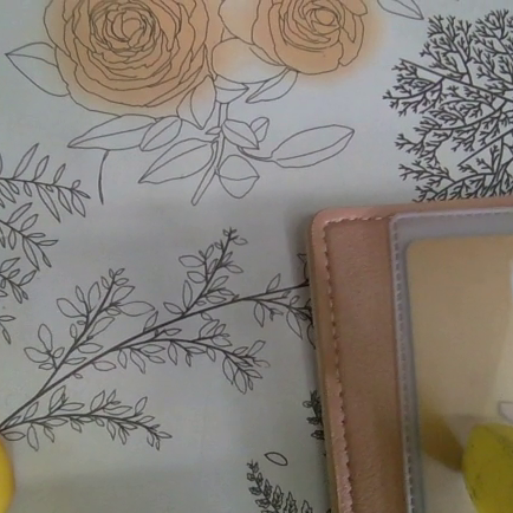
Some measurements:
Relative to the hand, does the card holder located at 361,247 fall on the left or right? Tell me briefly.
My answer: right.
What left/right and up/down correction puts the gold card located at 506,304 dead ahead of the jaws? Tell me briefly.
6.1cm to the right and 2.3cm up, roughly.
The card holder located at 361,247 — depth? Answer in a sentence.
The depth is 10.1cm.
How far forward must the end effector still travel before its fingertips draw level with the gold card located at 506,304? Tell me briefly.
2.1cm from the fingertips.
